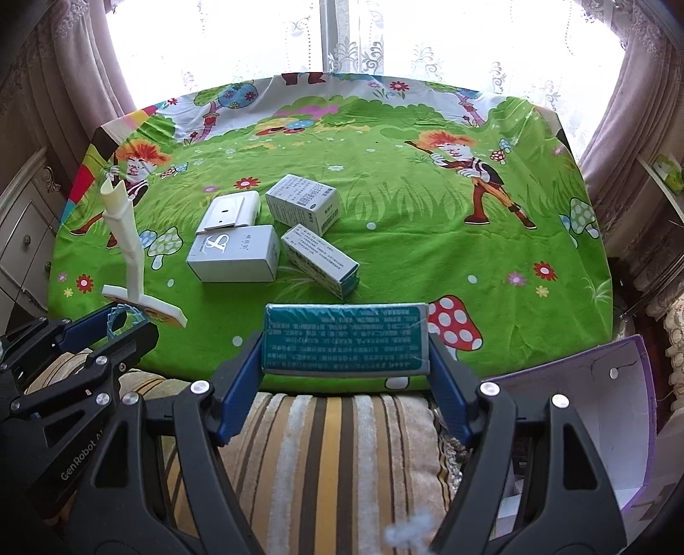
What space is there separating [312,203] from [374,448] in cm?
21.3

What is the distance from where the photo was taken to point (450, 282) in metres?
0.24

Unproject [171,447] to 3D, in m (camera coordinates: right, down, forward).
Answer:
(-0.106, 0.111, 0.104)

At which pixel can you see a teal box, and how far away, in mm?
[345, 337], 102 mm

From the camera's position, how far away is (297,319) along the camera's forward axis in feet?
0.34

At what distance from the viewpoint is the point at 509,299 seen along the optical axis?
8.91 inches

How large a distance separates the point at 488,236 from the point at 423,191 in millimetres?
102

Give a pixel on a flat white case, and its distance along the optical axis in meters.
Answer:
[231, 214], 0.250 meters

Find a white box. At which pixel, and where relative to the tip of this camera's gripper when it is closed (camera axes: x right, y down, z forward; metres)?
(234, 253), offset (-0.101, -0.047, 0.091)

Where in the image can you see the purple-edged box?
[598,410]

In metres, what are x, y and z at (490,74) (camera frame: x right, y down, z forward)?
(0.394, -0.521, 0.492)

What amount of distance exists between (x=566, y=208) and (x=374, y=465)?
15.55 inches

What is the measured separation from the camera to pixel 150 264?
25.6cm

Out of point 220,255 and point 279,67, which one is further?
point 279,67

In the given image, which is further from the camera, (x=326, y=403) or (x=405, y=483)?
(x=326, y=403)

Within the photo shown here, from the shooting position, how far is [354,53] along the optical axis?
49.5cm

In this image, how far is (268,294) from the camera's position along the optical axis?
236mm

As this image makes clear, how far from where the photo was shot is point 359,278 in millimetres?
245

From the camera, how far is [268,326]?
10.4 centimetres

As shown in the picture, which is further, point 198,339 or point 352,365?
point 198,339

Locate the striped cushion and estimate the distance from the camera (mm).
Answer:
(342, 448), 127 mm

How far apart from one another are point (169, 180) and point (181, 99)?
1.112ft

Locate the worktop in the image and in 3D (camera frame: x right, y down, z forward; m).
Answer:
[405, 205], at (0.071, -0.072, 0.304)
